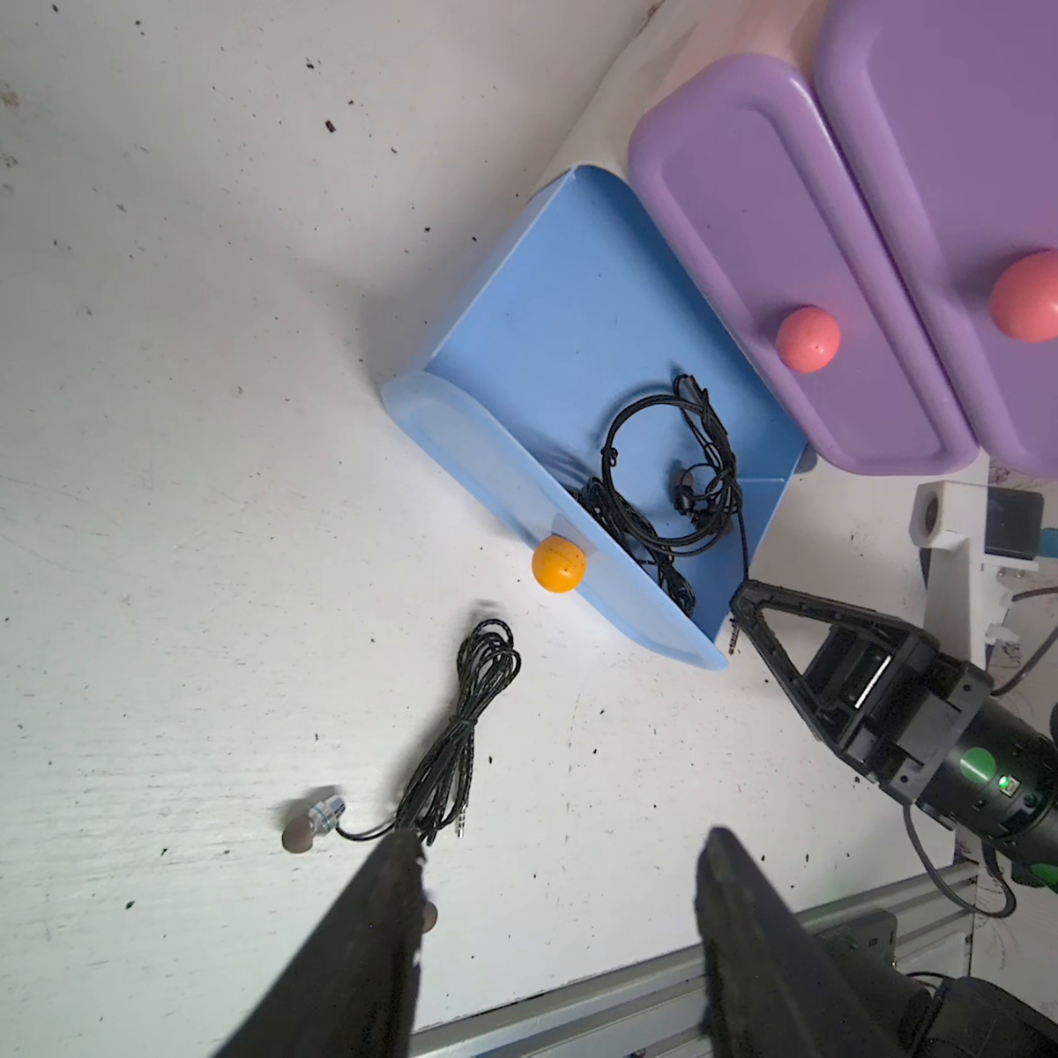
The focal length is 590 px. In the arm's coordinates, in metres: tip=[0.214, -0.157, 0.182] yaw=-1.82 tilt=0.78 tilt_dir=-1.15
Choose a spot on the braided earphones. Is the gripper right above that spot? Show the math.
Braided earphones: at (459, 733)
Spot straight below the gripper: (293, 651)
Offset right in the picture ≈ 0.066 m
Offset up in the picture ≈ -0.042 m
Picture right, in the arm's axes = (cos(yaw), sin(yaw)) = (cos(-1.82), sin(-1.82)) = (-0.247, -0.969)
Picture up, in the arm's axes = (-sin(yaw), cos(yaw)) = (0.969, -0.247)
Move = offset right × picture right + offset up × picture up = 0.066 × (-0.247, -0.969) + (-0.042) × (0.969, -0.247) = (-0.057, -0.054) m
Target = tip + move = (0.214, -0.157) + (-0.057, -0.054) = (0.157, -0.211) m
Length of the move = √((-0.057)² + (-0.054)²) = 0.079 m
Lined up (within 0.02 m)? 0.079 ≥ 0.02, so no
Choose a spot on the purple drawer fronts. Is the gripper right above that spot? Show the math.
Purple drawer fronts: at (1009, 165)
Spot straight below the gripper: (293, 651)
Offset right in the picture ≈ 0.132 m
Offset up in the picture ≈ 0.137 m
Picture right, in the arm's axes = (cos(yaw), sin(yaw)) = (cos(-1.82), sin(-1.82)) = (-0.247, -0.969)
Picture up, in the arm's axes = (-sin(yaw), cos(yaw)) = (0.969, -0.247)
Move = offset right × picture right + offset up × picture up = 0.132 × (-0.247, -0.969) + 0.137 × (0.969, -0.247) = (0.100, -0.162) m
Target = tip + move = (0.214, -0.157) + (0.100, -0.162) = (0.314, -0.319) m
Length of the move = √(0.100² + (-0.162)²) = 0.190 m
Lined up (within 0.02 m)? 0.190 ≥ 0.02, so no
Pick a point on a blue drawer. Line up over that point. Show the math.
Blue drawer: at (551, 302)
Spot straight below the gripper: (293, 651)
Offset right in the picture ≈ 0.112 m
Offset up in the picture ≈ 0.144 m
Picture right, in the arm's axes = (cos(yaw), sin(yaw)) = (cos(-1.82), sin(-1.82)) = (-0.247, -0.969)
Picture up, in the arm's axes = (-sin(yaw), cos(yaw)) = (0.969, -0.247)
Move = offset right × picture right + offset up × picture up = 0.112 × (-0.247, -0.969) + 0.144 × (0.969, -0.247) = (0.112, -0.144) m
Target = tip + move = (0.214, -0.157) + (0.112, -0.144) = (0.326, -0.301) m
Length of the move = √(0.112² + (-0.144)²) = 0.182 m
Lined up already (within 0.02 m)? 0.182 ≥ 0.02, so no
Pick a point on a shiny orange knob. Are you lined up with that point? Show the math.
Shiny orange knob: at (559, 563)
Spot straight below the gripper: (293, 651)
Offset right in the picture ≈ 0.093 m
Offset up in the picture ≈ 0.031 m
Picture right, in the arm's axes = (cos(yaw), sin(yaw)) = (cos(-1.82), sin(-1.82)) = (-0.247, -0.969)
Picture up, in the arm's axes = (-sin(yaw), cos(yaw)) = (0.969, -0.247)
Move = offset right × picture right + offset up × picture up = 0.093 × (-0.247, -0.969) + 0.031 × (0.969, -0.247) = (0.007, -0.098) m
Target = tip + move = (0.214, -0.157) + (0.007, -0.098) = (0.221, -0.255) m
Length of the move = √(0.007² + (-0.098)²) = 0.098 m
Lined up (within 0.02 m)? 0.098 ≥ 0.02, so no
